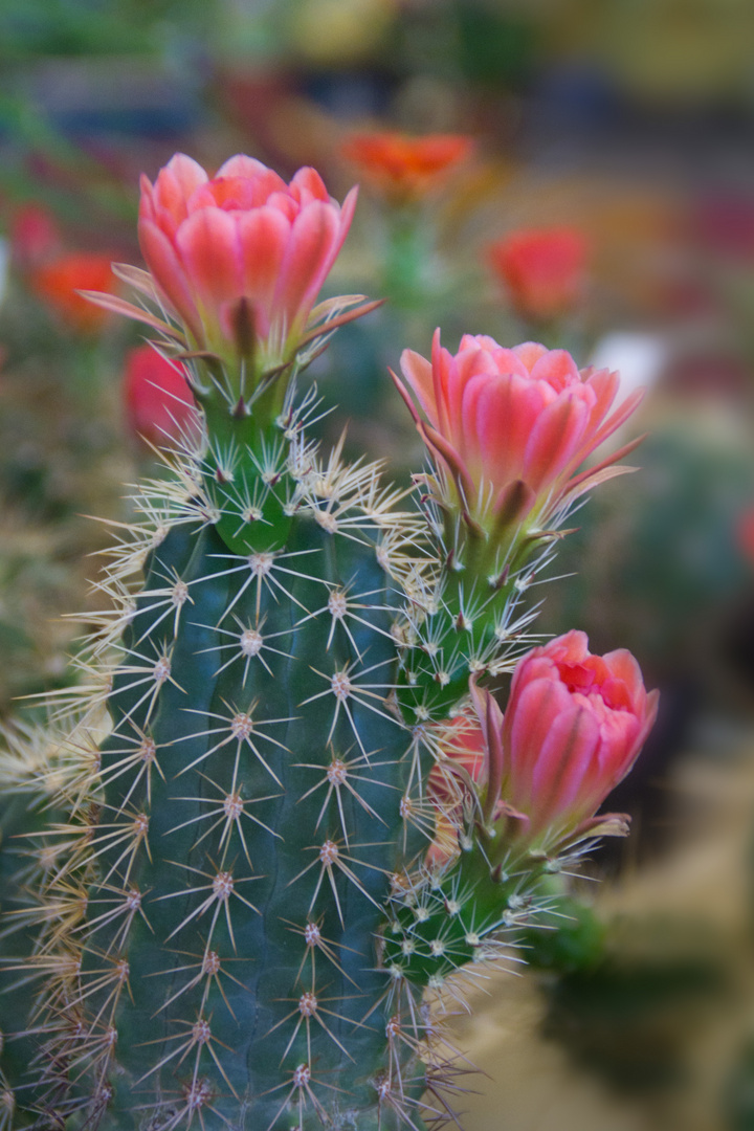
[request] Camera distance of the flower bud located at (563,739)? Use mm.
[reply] 328
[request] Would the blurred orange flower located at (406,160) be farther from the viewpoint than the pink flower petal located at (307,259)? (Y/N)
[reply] Y.
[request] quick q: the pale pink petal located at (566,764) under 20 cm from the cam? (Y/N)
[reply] N.
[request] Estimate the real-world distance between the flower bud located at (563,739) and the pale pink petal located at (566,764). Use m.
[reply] 0.007
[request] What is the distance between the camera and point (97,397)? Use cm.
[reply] 76.7
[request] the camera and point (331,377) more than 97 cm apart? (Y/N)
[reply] N.
